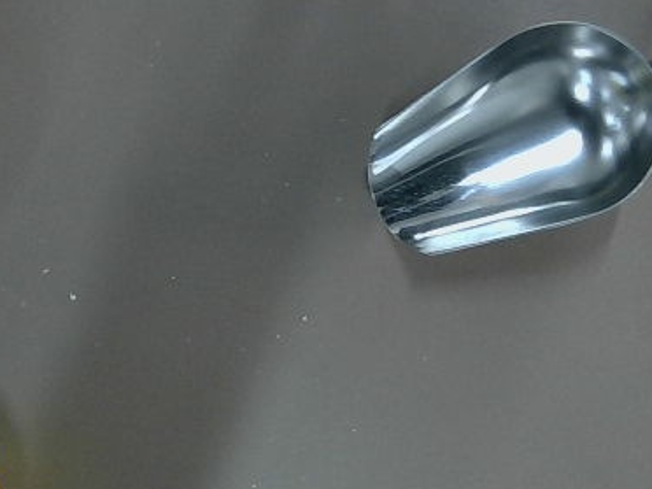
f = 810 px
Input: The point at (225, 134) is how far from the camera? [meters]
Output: 0.426
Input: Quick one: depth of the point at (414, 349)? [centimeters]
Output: 41.5
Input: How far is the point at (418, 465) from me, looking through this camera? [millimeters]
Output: 410
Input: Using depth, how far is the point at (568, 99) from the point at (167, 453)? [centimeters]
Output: 26.8
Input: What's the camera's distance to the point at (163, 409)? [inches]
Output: 16.4
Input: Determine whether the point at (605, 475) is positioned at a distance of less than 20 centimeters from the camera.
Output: no
